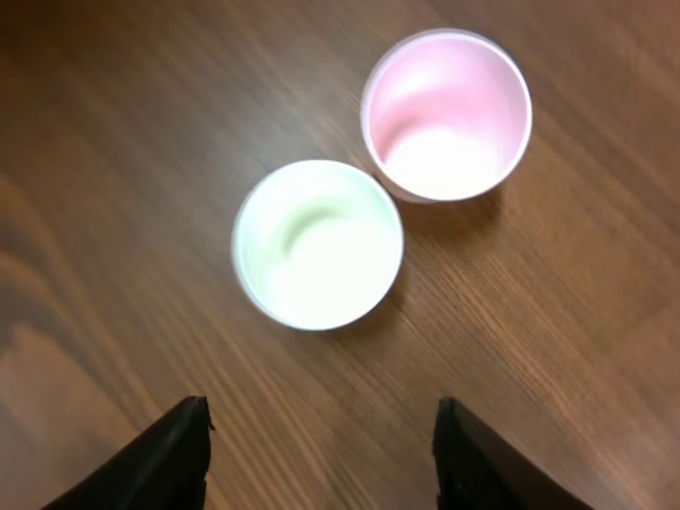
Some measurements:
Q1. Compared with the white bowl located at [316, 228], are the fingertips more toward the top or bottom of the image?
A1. Bottom.

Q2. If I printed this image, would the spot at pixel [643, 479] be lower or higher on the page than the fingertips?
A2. Lower.

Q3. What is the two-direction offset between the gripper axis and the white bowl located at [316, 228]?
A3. 0.5 cm left, 4.1 cm down.

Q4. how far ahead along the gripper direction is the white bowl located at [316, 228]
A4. 20.0 cm.

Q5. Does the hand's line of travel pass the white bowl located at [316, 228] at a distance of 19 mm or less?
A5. No.

